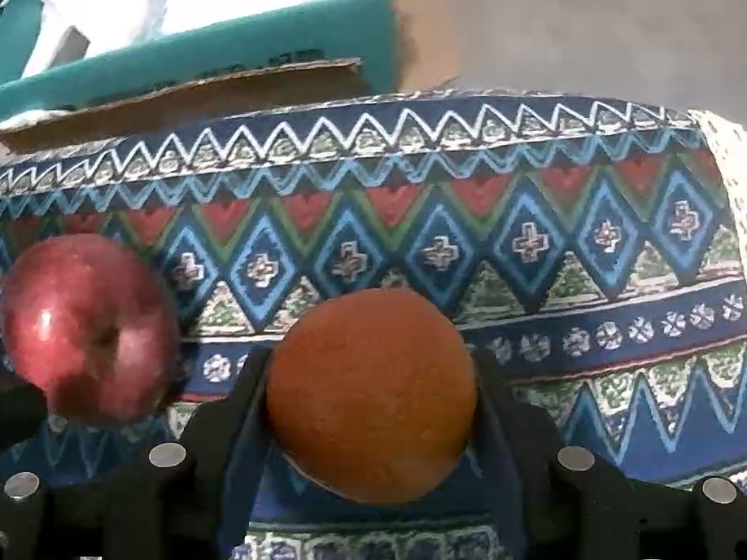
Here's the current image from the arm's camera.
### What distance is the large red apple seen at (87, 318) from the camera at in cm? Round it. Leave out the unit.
14

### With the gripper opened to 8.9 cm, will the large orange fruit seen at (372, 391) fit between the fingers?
yes

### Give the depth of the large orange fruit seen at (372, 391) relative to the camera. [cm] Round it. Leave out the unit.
9

